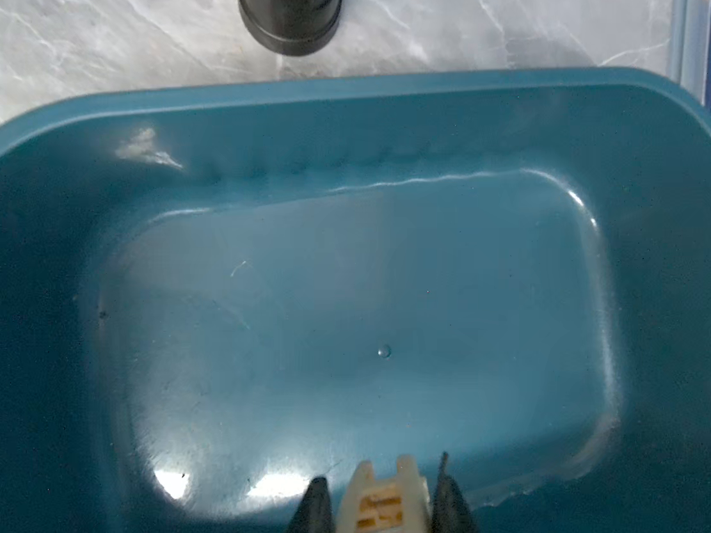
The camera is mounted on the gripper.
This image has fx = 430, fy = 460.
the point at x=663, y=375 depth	17.5cm.
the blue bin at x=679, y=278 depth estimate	16.3cm.
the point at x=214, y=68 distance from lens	17.6cm.
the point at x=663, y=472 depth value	16.8cm.
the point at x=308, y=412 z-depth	17.6cm.
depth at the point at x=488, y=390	18.9cm.
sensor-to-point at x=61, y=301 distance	15.5cm.
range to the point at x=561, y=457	19.3cm.
